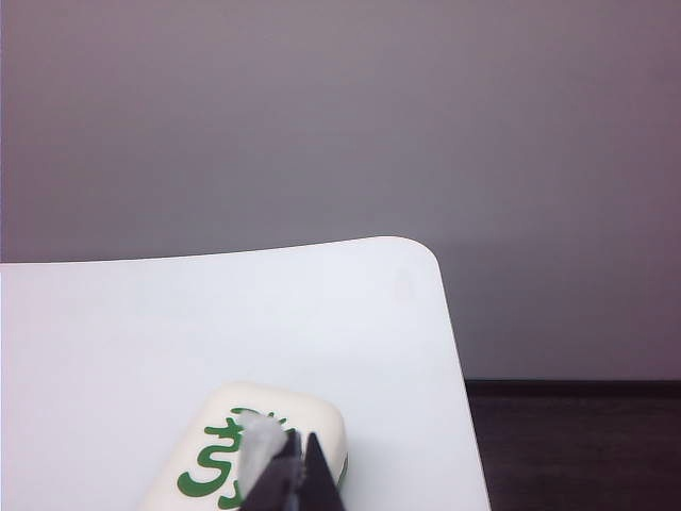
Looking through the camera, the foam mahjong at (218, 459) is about 244 millimetres away.
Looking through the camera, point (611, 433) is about 1159 millimetres away.
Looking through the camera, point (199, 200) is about 841 millimetres away.
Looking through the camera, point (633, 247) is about 901 millimetres away.
